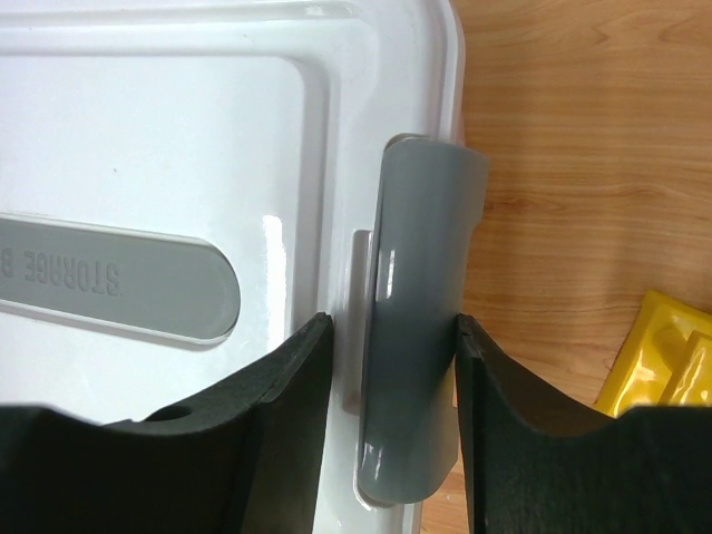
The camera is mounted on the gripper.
Relative to the end effector, the grey plate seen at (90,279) falls on the left.
Relative to the jaws, the side-to-side position of the white lid is 3.7 inches to the left.
Along the gripper's pointing direction, the white lid lies ahead of the fingertips by 2.1 inches.
